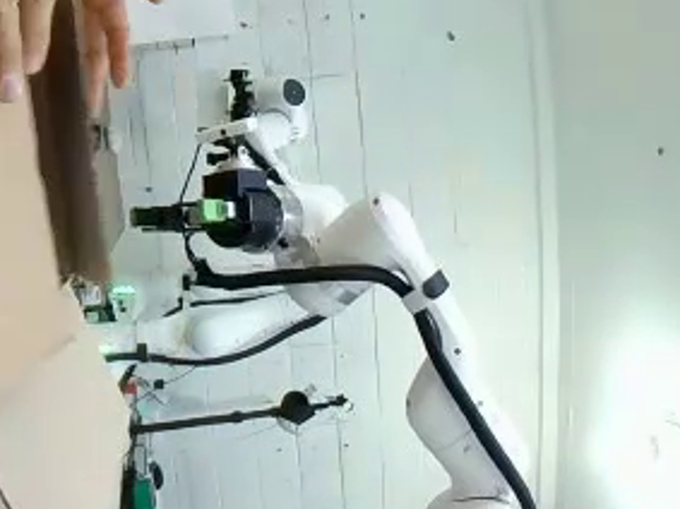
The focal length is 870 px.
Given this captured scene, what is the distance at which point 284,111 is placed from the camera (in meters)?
2.079

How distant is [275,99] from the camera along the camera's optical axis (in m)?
2.093

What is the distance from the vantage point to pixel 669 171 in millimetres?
2518

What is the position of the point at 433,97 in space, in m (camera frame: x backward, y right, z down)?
(-3.317, 0.370, -0.603)

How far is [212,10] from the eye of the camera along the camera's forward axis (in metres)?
2.232

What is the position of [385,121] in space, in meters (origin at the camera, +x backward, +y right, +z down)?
(-3.330, 0.184, -0.511)

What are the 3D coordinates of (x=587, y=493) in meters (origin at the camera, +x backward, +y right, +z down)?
(-3.275, 1.003, 0.908)

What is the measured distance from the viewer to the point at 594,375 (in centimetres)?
317.8

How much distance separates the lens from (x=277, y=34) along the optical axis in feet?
10.632

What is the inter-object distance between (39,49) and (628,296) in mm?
2706

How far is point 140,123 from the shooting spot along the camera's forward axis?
128.19 inches

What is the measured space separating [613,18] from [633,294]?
90.0 centimetres

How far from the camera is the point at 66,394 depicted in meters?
0.549

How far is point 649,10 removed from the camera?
245.6 centimetres
